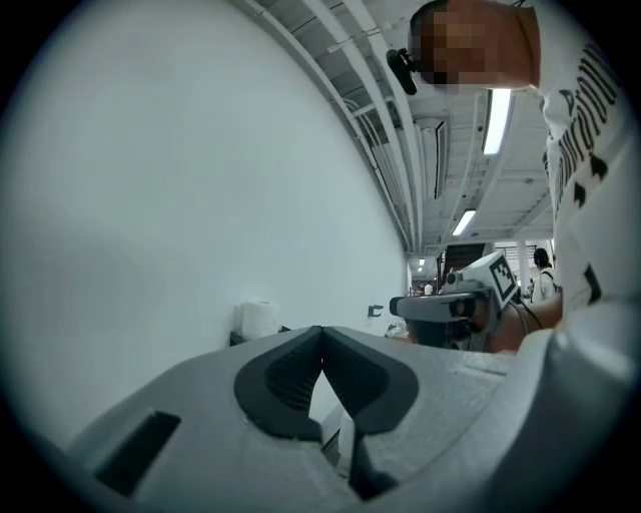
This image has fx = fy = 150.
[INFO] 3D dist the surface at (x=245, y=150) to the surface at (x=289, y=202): 23.6 centimeters
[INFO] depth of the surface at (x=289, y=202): 54.9 centimeters
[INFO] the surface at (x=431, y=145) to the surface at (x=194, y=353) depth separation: 88.5 centimeters
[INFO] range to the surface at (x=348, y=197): 100.1 centimeters
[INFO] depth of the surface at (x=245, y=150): 38.6 centimeters
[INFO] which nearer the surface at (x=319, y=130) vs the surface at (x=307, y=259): The surface at (x=307, y=259)
